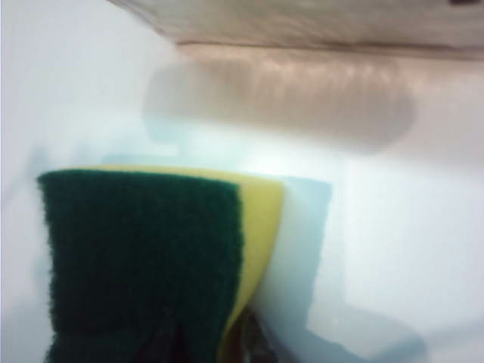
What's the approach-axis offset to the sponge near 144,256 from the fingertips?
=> Looks like 11 millimeters.
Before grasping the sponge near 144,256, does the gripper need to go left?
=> yes
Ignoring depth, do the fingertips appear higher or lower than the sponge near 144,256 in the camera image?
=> The fingertips are lower in the camera image.
